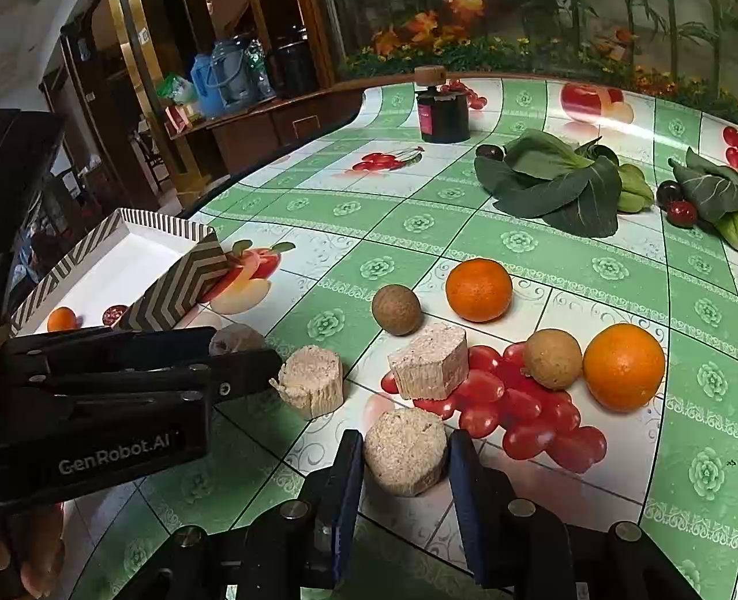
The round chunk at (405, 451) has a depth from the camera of 104 millimetres.
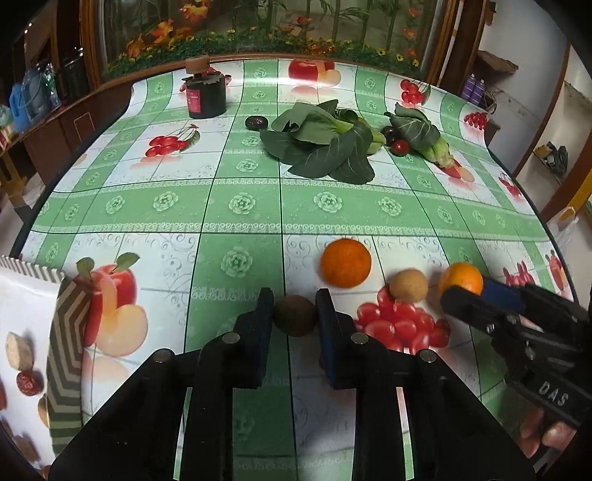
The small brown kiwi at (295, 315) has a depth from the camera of 110 millimetres.
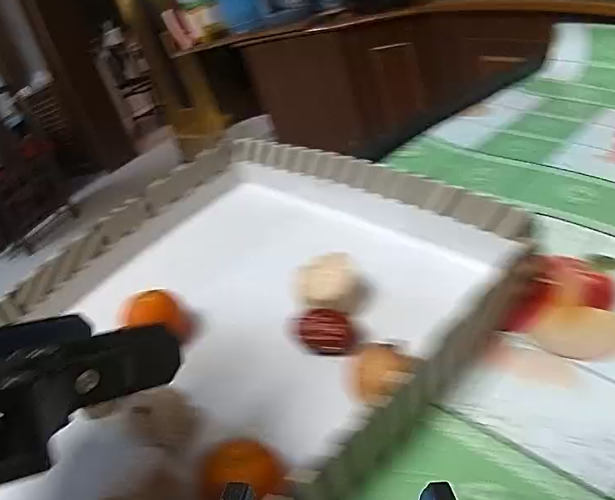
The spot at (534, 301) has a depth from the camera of 217 millimetres.
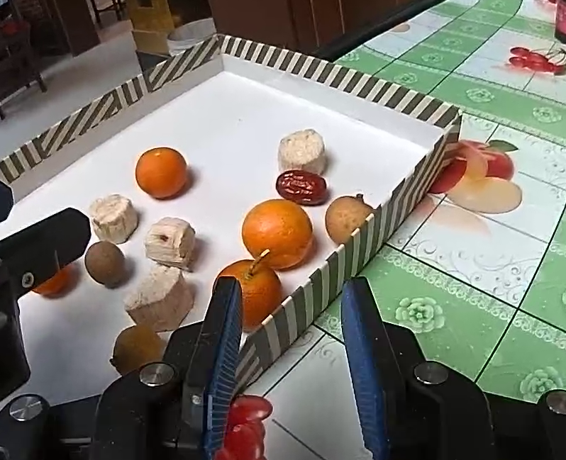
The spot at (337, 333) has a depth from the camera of 193 millimetres.
